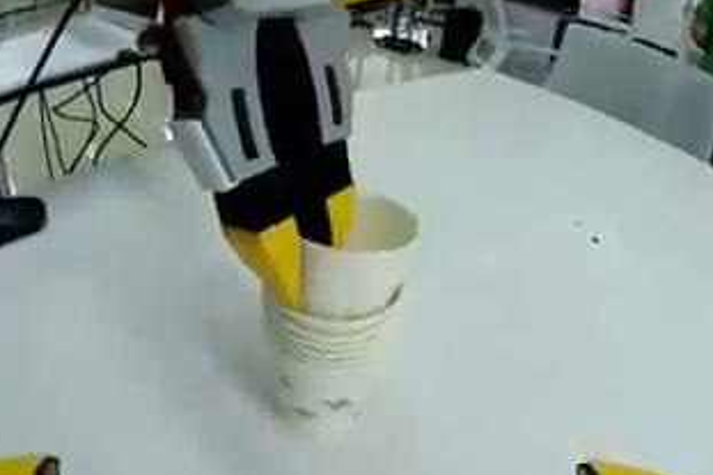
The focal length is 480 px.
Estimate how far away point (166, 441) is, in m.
0.27
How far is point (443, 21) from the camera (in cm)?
387.4
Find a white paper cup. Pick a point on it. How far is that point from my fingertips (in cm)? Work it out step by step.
Where the fingertips would meet: pixel (355, 428), depth: about 12.8 cm
White paper cup: pixel (349, 281), depth: about 21.1 cm
Forward = object depth - fingertip depth = 21.1 - 12.8 = 8.3 cm
Right of the fingertips: about 0.4 cm
Down from the fingertips: about -3.4 cm
Total distance = sqrt(forward^2 + right^2 + down^2) = sqrt(8.3^2 + 0.4^2 + (-3.4)^2) = 9.0 cm
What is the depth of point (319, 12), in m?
0.19
